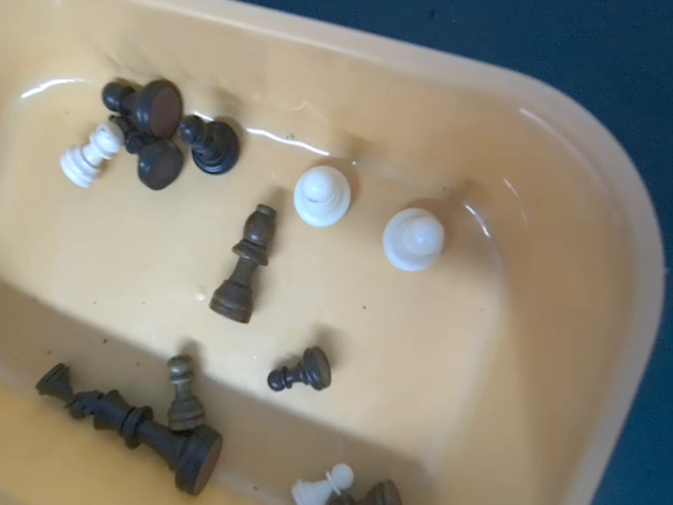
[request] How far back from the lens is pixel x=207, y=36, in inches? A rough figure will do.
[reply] 5
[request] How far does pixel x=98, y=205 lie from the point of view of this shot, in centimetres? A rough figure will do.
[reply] 19
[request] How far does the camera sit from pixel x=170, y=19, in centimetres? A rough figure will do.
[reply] 13
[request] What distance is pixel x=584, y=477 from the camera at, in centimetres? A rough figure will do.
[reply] 12
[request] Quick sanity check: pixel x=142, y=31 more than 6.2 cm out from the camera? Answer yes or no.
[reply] Yes
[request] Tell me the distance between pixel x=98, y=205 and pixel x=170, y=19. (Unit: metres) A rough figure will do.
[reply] 0.09
